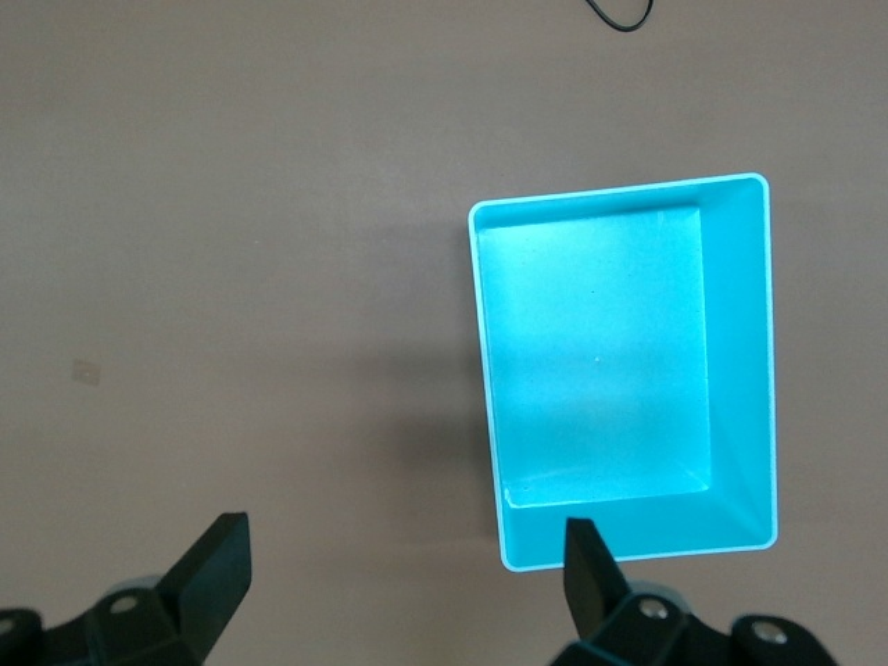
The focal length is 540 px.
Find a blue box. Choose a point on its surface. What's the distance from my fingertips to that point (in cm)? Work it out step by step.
Where the fingertips would meet: at (411, 530), depth ≈ 16.4 cm
Blue box: at (627, 325), depth ≈ 54.4 cm
Forward = object depth - fingertip depth = 54.4 - 16.4 = 38.0 cm
Right of the fingertips ≈ 19.4 cm
Down from the fingertips ≈ -7.0 cm
Distance = sqrt(forward^2 + right^2 + down^2) = sqrt(38.0^2 + 19.4^2 + (-7.0)^2) = 43.2 cm
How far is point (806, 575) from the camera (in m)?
0.57
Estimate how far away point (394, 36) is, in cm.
51.3
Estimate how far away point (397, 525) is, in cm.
57.4
